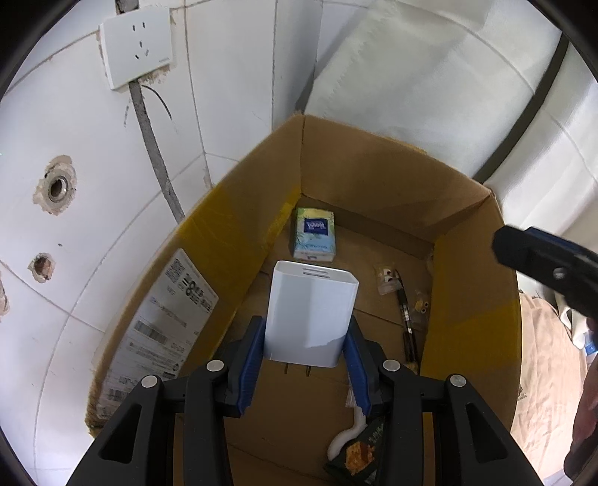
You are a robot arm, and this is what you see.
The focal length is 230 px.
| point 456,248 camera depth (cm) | 24 |
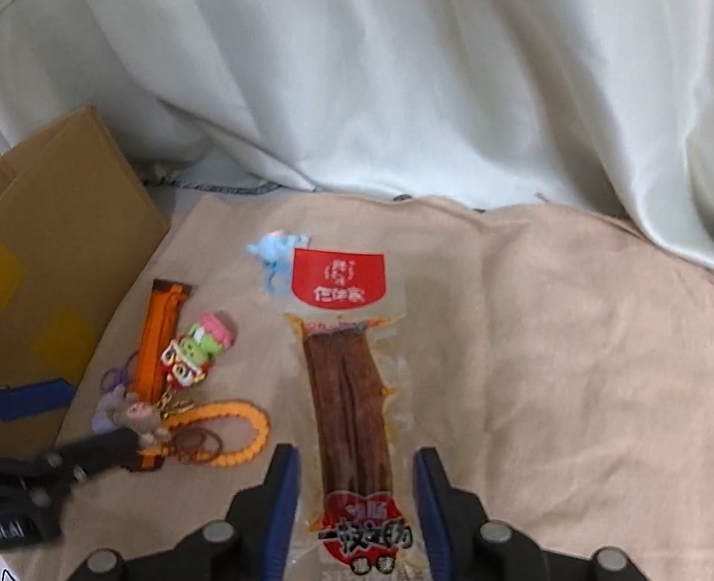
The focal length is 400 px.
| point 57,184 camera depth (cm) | 25 |
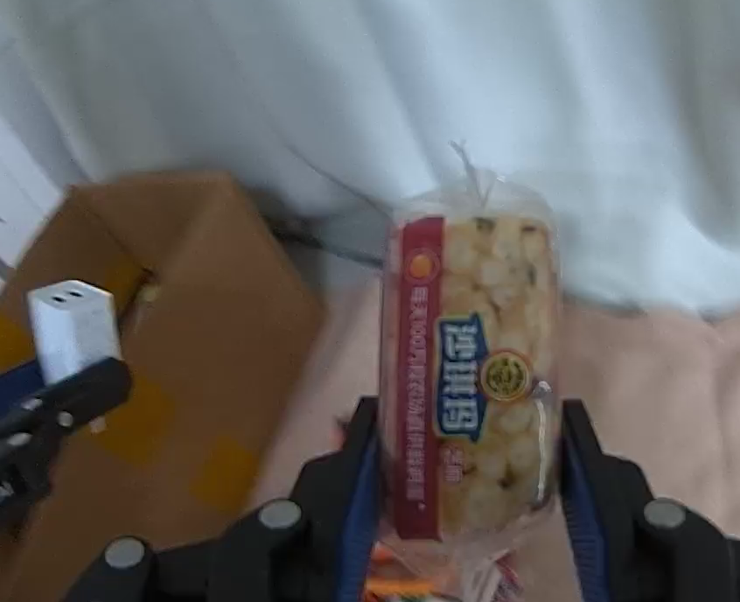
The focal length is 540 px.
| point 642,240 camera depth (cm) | 35 |
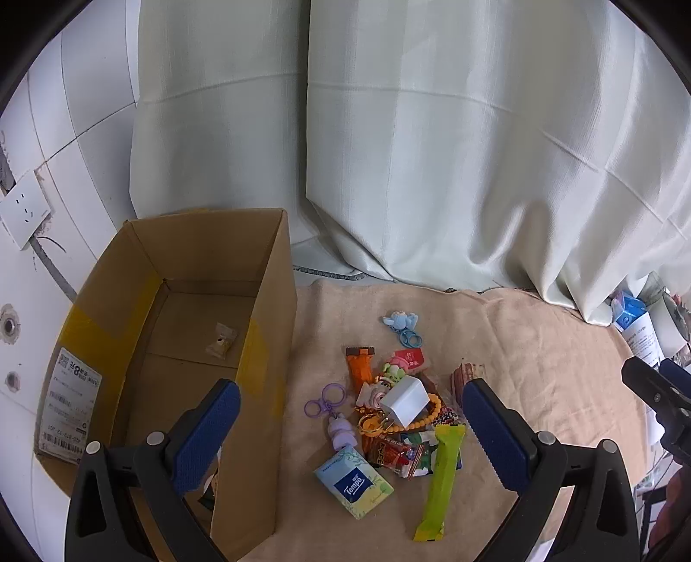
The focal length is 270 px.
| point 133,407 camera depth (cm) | 26 |
